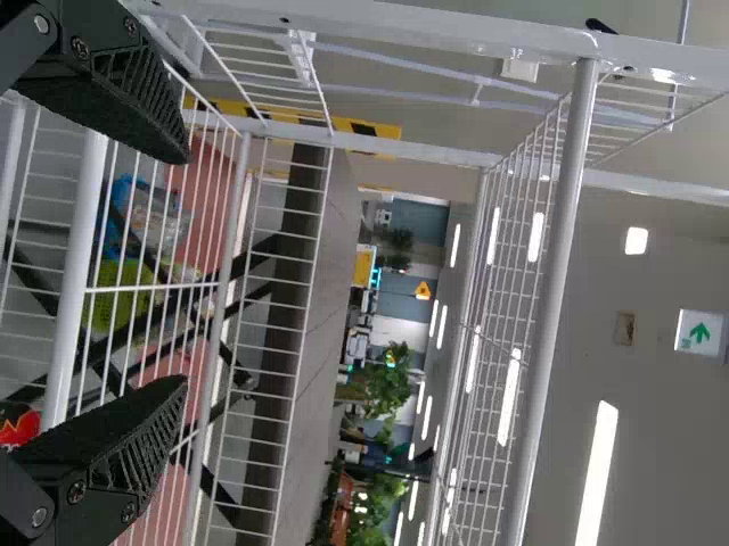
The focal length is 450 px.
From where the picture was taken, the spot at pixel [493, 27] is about 0.238 m away.
